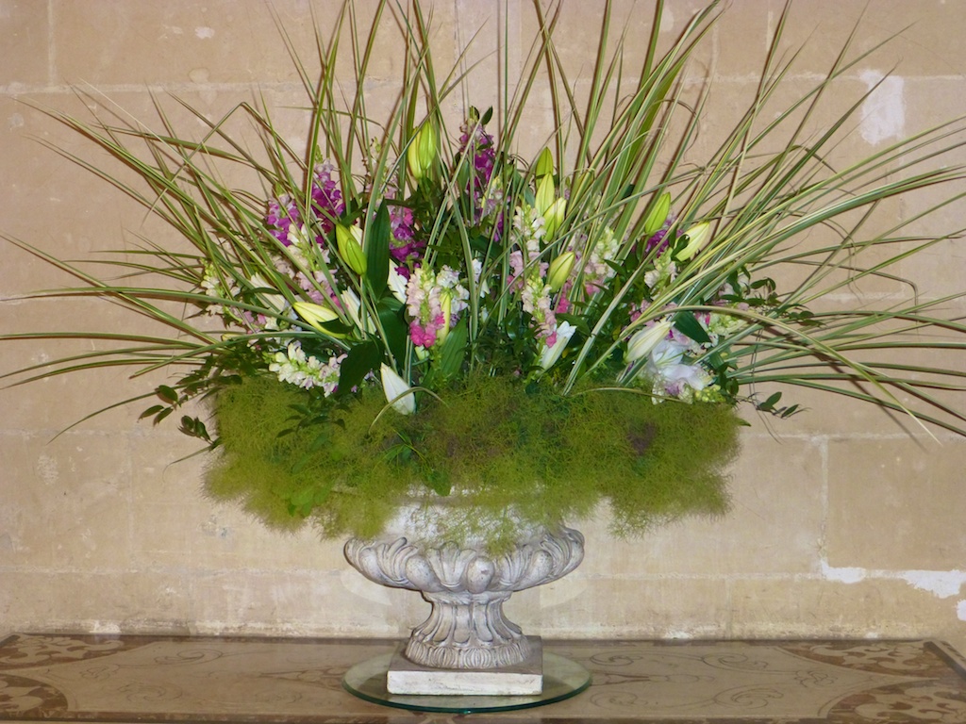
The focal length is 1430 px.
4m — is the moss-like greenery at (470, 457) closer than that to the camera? yes
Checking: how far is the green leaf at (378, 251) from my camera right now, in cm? Roughly 205.5cm from the viewpoint.
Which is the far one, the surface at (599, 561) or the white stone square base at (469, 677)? Farther: the surface at (599, 561)
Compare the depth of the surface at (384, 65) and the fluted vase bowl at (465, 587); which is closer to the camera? Going with the fluted vase bowl at (465, 587).
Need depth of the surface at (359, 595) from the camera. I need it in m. It's 2.751m away.
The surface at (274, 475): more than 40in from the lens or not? yes
